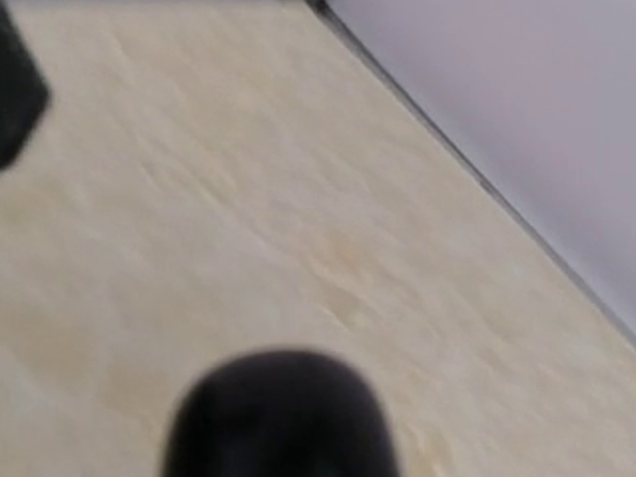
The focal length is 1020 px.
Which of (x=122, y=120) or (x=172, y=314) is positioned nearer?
(x=172, y=314)

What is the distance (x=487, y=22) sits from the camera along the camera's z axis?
0.777 m

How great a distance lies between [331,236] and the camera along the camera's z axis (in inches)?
25.10

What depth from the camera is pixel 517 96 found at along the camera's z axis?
30.13 inches

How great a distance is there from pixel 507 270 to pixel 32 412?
1.132 feet

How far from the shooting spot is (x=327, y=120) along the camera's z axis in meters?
0.742

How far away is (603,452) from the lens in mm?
571

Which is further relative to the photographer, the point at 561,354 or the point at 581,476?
the point at 561,354

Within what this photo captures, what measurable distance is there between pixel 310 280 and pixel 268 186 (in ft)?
0.280

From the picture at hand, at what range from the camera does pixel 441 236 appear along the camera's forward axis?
0.680 m

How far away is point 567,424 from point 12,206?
34.1 centimetres

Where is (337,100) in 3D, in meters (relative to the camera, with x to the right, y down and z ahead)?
(0.015, -0.105, 0.770)

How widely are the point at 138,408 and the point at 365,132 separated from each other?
333 mm

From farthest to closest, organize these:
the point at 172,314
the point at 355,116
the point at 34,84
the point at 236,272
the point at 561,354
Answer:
the point at 355,116 → the point at 561,354 → the point at 236,272 → the point at 172,314 → the point at 34,84

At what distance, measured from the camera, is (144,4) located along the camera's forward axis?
78.5cm

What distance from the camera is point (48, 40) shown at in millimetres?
697

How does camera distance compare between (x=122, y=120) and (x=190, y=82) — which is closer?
(x=122, y=120)

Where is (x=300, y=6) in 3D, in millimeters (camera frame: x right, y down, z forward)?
(-15, -200, 870)

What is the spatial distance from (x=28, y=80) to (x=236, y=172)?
1.664 ft

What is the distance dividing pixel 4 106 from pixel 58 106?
512mm

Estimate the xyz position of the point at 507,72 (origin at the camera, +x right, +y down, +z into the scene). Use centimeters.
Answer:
(14.5, -12.7, 77.0)

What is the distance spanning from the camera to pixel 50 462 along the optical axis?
17.27 inches

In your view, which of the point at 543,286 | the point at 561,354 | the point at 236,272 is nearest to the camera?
the point at 236,272
